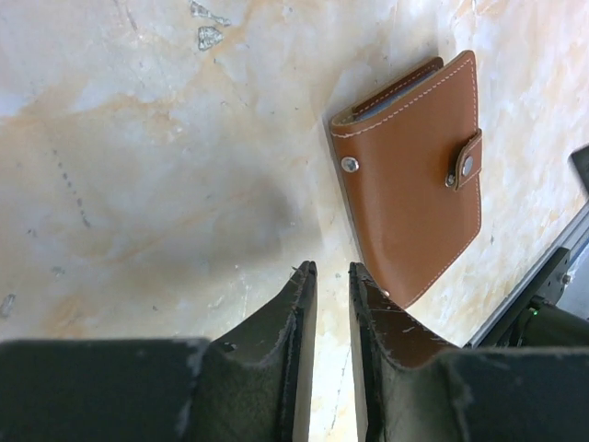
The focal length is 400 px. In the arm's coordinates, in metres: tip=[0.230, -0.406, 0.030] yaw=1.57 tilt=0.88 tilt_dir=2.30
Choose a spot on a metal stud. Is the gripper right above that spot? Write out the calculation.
Metal stud: pixel (349, 161)
Spot straight below the gripper: (302, 257)
Gap right in the picture: about 0.014 m
Gap up in the picture: about 0.038 m
Picture right, in the arm's axes = (cos(yaw), sin(yaw)) = (cos(1.57), sin(1.57)) = (0.001, 1.000)
Picture up, in the arm's axes = (-sin(yaw), cos(yaw)) = (-1.000, 0.001)
Move = gap right * picture right + gap up * picture up = 0.014 * (0.001, 1.000) + 0.038 * (-1.000, 0.001) = (-0.038, 0.014) m
New position = tip + move = (0.230, -0.406) + (-0.038, 0.014) = (0.192, -0.392) m
Distance to move = sqrt((-0.038)^2 + 0.014^2) = 0.040 m
Lined up (within 0.02 m)? 0.040 >= 0.02, so no
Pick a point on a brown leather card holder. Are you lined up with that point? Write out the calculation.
Brown leather card holder: pixel (405, 133)
Spot straight below the gripper: (302, 257)
Gap right in the picture: about 0.038 m
Gap up in the picture: about 0.047 m
Picture right, in the arm's axes = (cos(yaw), sin(yaw)) = (cos(1.57), sin(1.57)) = (0.001, 1.000)
Picture up, in the arm's axes = (-sin(yaw), cos(yaw)) = (-1.000, 0.001)
Move = gap right * picture right + gap up * picture up = 0.038 * (0.001, 1.000) + 0.047 * (-1.000, 0.001) = (-0.047, 0.038) m
New position = tip + move = (0.230, -0.406) + (-0.047, 0.038) = (0.183, -0.368) m
Distance to move = sqrt((-0.047)^2 + 0.038^2) = 0.060 m
Lined up (within 0.02 m)? 0.060 >= 0.02, so no
